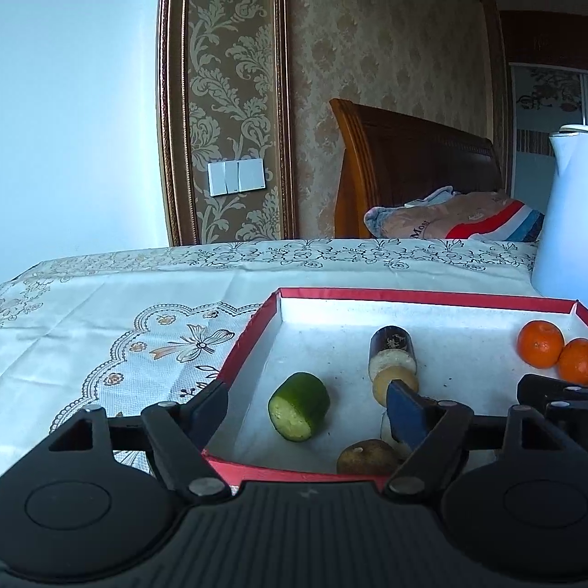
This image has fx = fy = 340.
width across the cut green fruit seen at (300, 402) (centimetres):
4.0
the red-rimmed white tray vs the cut green fruit seen at (300, 402) closest:
cut green fruit
